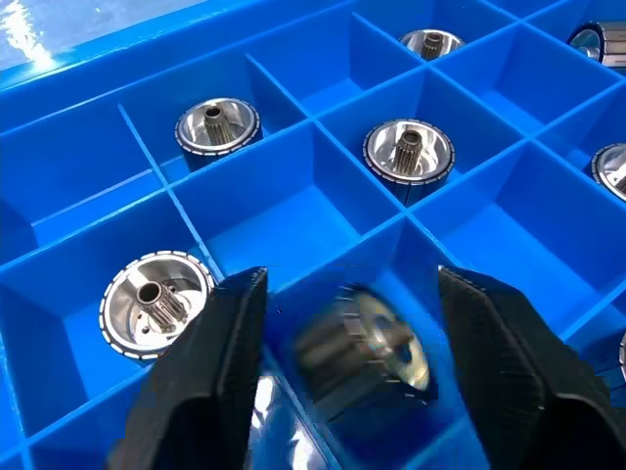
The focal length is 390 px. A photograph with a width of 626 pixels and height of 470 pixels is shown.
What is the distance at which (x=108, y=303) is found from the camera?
0.126m

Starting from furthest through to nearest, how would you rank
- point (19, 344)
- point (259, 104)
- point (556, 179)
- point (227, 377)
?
point (259, 104), point (556, 179), point (19, 344), point (227, 377)

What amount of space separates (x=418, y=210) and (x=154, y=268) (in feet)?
0.304

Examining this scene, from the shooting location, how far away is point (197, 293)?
0.134 meters

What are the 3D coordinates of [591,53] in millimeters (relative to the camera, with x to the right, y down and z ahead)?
(140, -90, 190)

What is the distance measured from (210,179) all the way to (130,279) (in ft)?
0.147

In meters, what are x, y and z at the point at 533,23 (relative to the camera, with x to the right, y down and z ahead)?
(0.109, -0.102, 0.184)

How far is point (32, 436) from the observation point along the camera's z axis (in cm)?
9.4

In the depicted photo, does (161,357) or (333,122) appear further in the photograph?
(333,122)

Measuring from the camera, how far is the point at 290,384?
4.36 inches

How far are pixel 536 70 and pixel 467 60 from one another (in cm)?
3.6

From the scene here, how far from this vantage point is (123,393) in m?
0.098

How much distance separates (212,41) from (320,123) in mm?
60

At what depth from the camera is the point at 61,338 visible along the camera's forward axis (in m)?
0.139

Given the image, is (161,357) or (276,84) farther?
(276,84)

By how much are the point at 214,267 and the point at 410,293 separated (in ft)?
0.246

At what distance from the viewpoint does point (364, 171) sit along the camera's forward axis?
14.2cm

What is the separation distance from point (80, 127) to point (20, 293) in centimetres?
6.8

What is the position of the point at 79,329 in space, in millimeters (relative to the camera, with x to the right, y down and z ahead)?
(-86, 35, 145)

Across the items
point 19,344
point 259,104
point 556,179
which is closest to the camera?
point 19,344

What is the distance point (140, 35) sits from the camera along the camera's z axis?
0.150 metres

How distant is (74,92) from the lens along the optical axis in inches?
5.72
